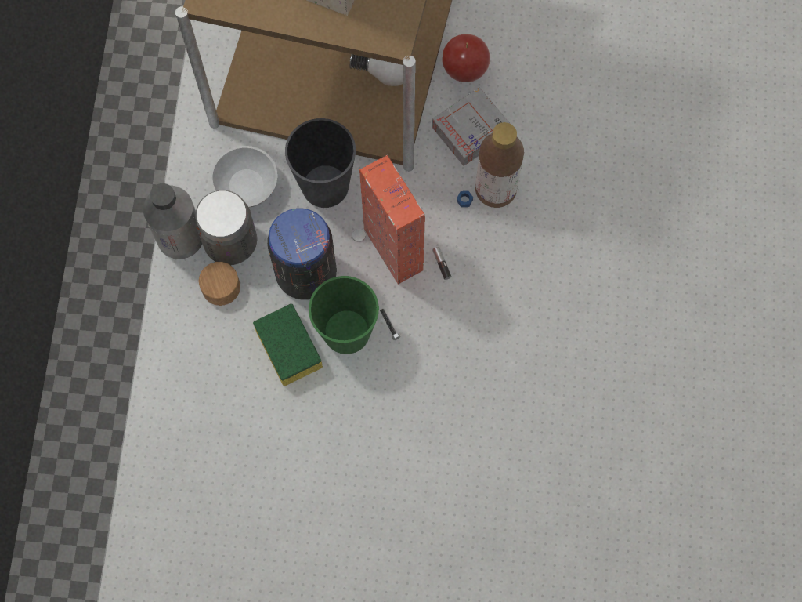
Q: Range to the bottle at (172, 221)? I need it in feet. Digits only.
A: 5.6
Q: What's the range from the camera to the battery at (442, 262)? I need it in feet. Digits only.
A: 5.8
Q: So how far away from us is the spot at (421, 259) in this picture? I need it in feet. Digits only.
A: 5.7
